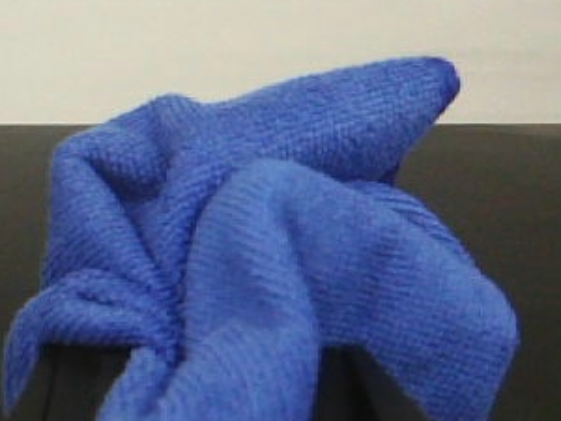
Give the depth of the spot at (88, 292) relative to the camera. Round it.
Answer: 11cm.
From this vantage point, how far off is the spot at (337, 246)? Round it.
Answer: Roughly 12cm from the viewpoint.
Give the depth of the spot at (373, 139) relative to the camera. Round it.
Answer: 14cm from the camera.
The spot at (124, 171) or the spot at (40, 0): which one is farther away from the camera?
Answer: The spot at (40, 0) lies farther out.
